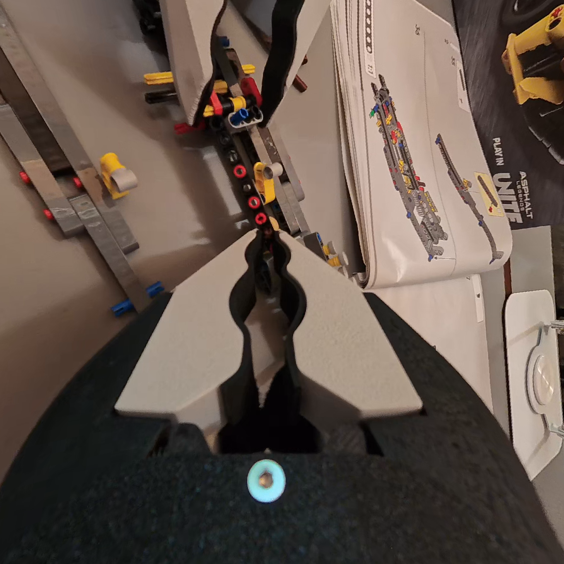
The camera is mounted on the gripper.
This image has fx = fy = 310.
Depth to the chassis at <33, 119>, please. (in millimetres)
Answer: 118 millimetres
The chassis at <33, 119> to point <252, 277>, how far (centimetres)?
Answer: 11.0 centimetres
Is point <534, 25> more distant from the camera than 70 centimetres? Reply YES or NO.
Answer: NO
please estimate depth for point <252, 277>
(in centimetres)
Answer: 10.9 centimetres
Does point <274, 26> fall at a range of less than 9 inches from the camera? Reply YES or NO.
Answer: YES
